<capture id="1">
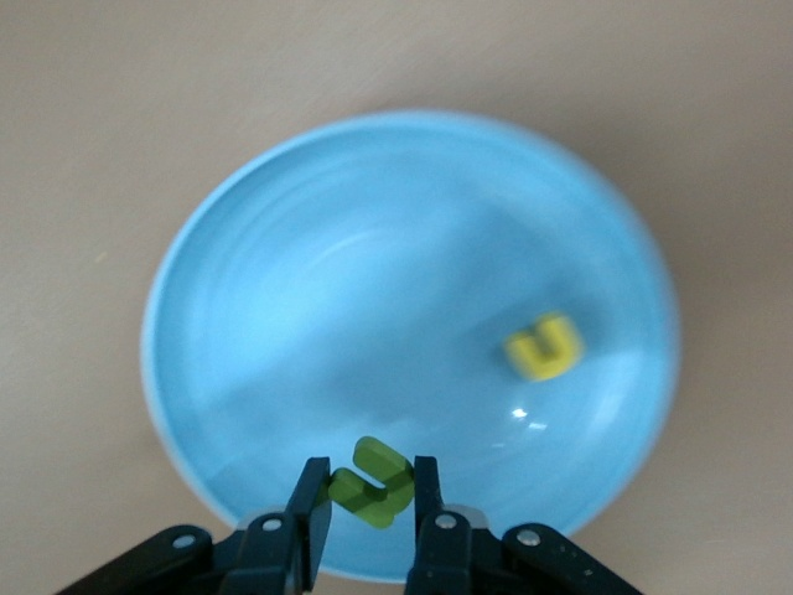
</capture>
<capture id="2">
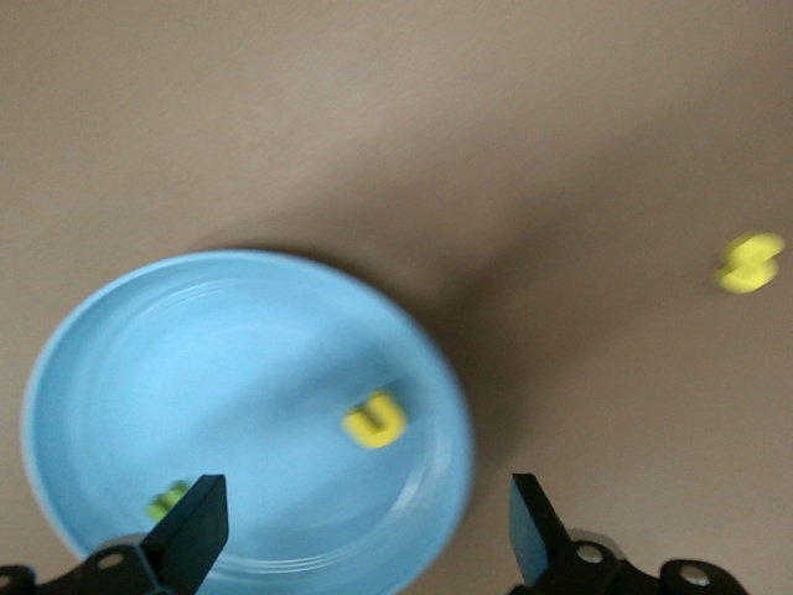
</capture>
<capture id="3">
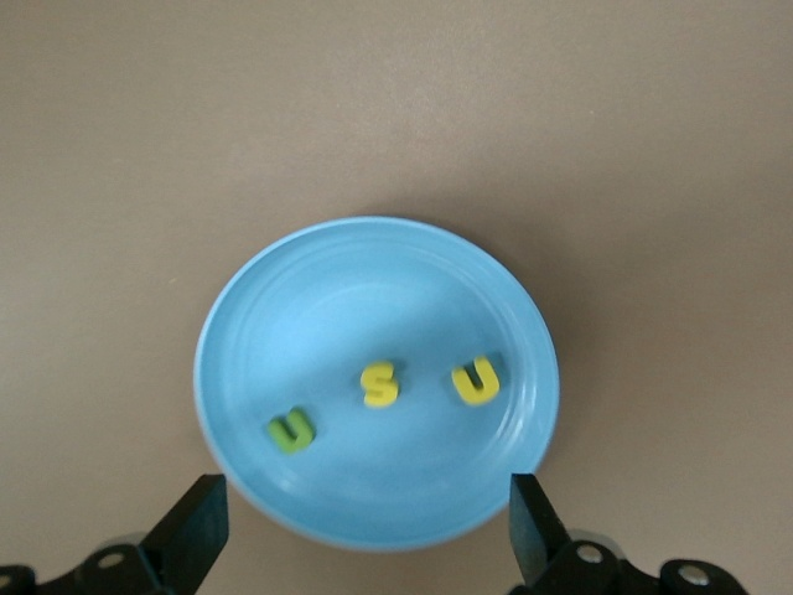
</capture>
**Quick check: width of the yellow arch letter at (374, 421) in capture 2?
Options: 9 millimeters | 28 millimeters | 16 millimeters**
28 millimeters

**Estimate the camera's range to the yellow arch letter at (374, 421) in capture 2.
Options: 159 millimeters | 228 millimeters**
228 millimeters

